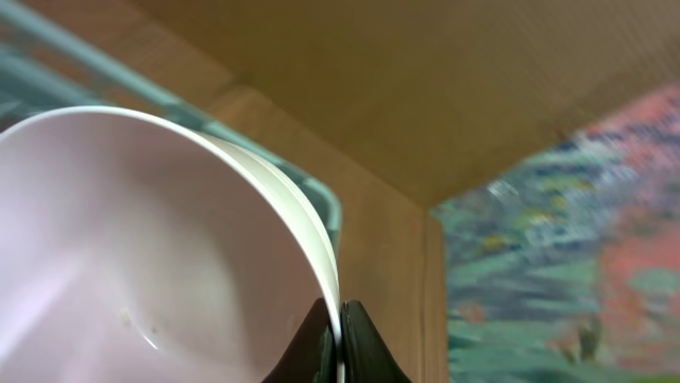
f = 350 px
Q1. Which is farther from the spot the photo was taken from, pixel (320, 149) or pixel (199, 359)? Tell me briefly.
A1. The more distant is pixel (320, 149).

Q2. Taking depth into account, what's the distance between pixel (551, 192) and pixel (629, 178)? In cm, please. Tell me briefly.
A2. I get 9.9 cm.

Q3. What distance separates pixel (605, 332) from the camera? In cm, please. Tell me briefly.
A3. Roughly 78.3 cm from the viewpoint.

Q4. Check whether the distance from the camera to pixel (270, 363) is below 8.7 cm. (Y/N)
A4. N

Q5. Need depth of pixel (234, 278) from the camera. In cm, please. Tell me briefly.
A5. 13.2 cm or so.

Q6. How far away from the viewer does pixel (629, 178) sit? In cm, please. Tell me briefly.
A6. Somewhere near 49.3 cm.

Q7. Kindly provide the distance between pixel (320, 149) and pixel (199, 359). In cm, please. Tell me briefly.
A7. About 39.6 cm, straight-line.

